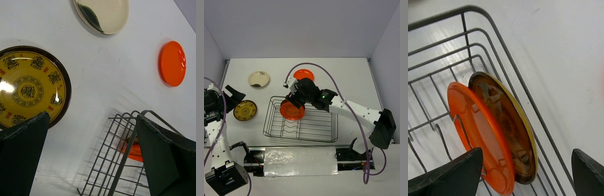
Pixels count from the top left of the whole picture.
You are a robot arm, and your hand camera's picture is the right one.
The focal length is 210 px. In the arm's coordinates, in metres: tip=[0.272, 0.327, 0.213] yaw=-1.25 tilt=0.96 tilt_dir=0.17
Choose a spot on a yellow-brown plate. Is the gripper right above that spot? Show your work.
Yellow-brown plate: pixel (514, 130)
Going straight down, the gripper lands at: (515, 150)
Error right in the picture ≈ -0.003 m
Error up in the picture ≈ 0.020 m
Picture right, in the arm's axes = (cos(yaw), sin(yaw)) = (cos(-1.25), sin(-1.25)) = (0.315, -0.949)
Picture up, in the arm's axes = (-sin(yaw), cos(yaw)) = (0.949, 0.315)
Move = error right × picture right + error up × picture up = -0.003 × (0.315, -0.949) + 0.020 × (0.949, 0.315) = (0.018, 0.009) m
Target = tip + move = (0.272, 0.327) + (0.018, 0.009) = (0.290, 0.336) m
Length of the move = √(0.018² + 0.009²) = 0.02012 m
Lined up (within 0.02 m)? 0.02012 ≥ 0.02, so no
